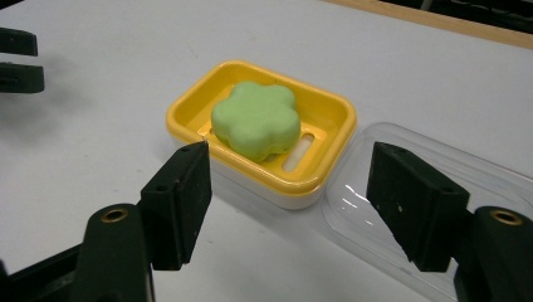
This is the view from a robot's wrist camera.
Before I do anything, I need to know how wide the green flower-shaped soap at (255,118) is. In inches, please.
2.4 inches.

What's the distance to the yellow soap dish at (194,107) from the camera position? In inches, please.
8.9 inches.

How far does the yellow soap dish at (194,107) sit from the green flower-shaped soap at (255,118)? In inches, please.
2.6 inches.

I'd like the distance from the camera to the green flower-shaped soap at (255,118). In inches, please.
7.3 inches.

